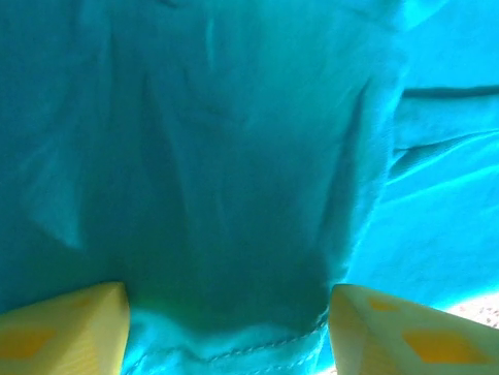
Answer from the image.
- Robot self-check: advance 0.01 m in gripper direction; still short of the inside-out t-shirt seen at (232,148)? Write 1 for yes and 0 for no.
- 1
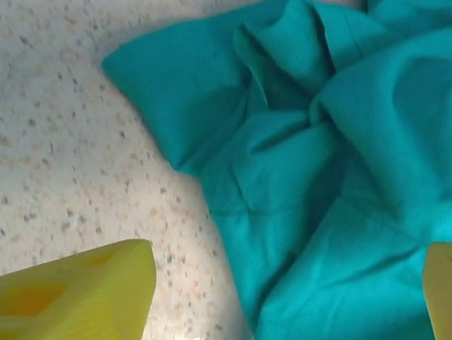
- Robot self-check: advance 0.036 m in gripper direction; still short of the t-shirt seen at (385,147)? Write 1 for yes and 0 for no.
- 1
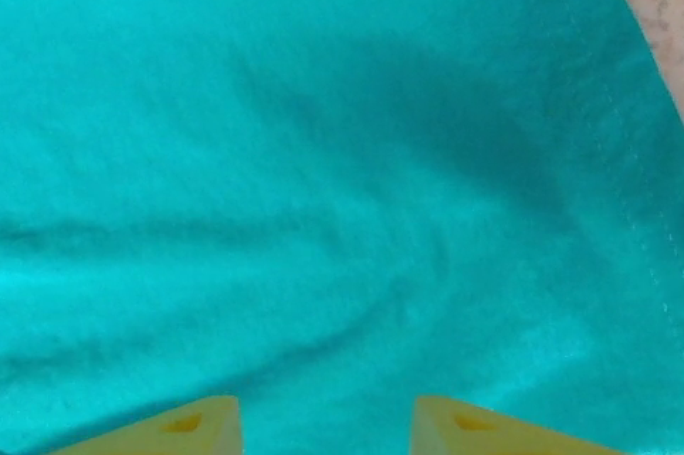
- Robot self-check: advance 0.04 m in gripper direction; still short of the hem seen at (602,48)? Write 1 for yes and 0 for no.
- 1
